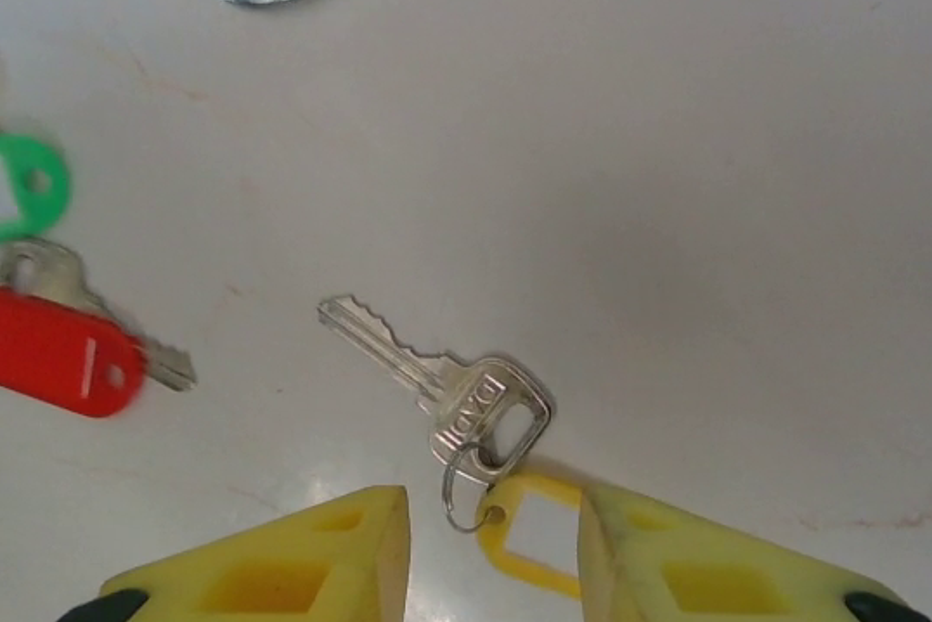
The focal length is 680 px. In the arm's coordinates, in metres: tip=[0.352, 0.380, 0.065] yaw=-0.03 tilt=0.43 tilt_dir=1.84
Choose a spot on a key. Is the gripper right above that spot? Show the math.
Key: at (466, 397)
Going straight down, the gripper lands at: (523, 429)
Gap right in the image ≈ -0.011 m
Gap up in the image ≈ 0.006 m
Image right, in the arm's axes = (cos(yaw), sin(yaw)) = (cos(-0.03), sin(-0.03)) = (1.000, -0.030)
Image up, in the arm's axes = (-sin(yaw), cos(yaw)) = (0.030, 1.000)
Move = gap right × image right + gap up × image up = -0.011 × (1.000, -0.030) + 0.006 × (0.030, 1.000) = (-0.011, 0.006) m
Target = tip + move = (0.352, 0.380) + (-0.011, 0.006) = (0.341, 0.386) m
Distance to move = √((-0.011)² + 0.006²) = 0.013 m
Lined up (within 0.02 m)? 0.013 < 0.02, so yes
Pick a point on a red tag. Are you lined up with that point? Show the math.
Red tag: at (66, 357)
Going straight down, the gripper lands at: (523, 429)
Gap right in the image ≈ -0.101 m
Gap up in the image ≈ 0.011 m
Image right, in the arm's axes = (cos(yaw), sin(yaw)) = (cos(-0.03), sin(-0.03)) = (1.000, -0.030)
Image up, in the arm's axes = (-sin(yaw), cos(yaw)) = (0.030, 1.000)
Move = gap right × image right + gap up × image up = -0.101 × (1.000, -0.030) + 0.011 × (0.030, 1.000) = (-0.101, 0.014) m
Target = tip + move = (0.352, 0.380) + (-0.101, 0.014) = (0.251, 0.394) m
Distance to move = √((-0.101)² + 0.014²) = 0.102 m
Lined up (within 0.02 m)? 0.102 ≥ 0.02, so no
